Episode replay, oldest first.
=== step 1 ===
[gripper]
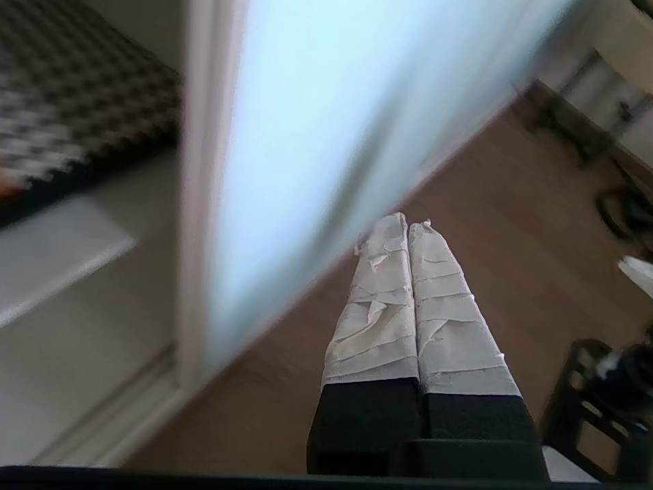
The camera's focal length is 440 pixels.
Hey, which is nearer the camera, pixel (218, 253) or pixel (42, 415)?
Pixel (218, 253).
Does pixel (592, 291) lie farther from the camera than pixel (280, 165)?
Yes.
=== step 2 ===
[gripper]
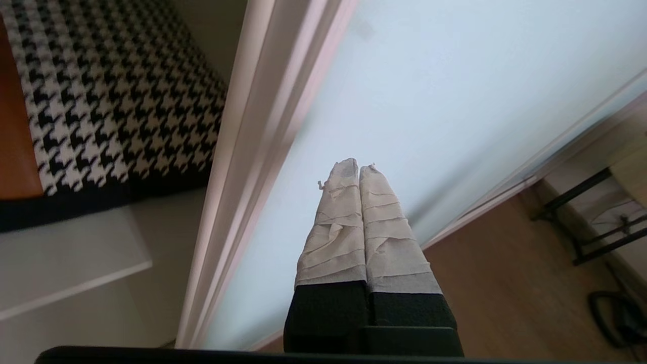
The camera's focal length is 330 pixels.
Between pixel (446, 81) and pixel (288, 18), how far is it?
15 cm.
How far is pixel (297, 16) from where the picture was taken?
13 cm.
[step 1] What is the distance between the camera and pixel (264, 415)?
100 cm.
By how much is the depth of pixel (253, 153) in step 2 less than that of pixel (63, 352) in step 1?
72 cm.
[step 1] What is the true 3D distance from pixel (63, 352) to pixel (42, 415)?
12 cm.
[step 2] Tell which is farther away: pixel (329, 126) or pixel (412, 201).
Pixel (412, 201).
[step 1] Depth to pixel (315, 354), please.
112 cm.
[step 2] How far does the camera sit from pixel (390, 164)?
30 cm.
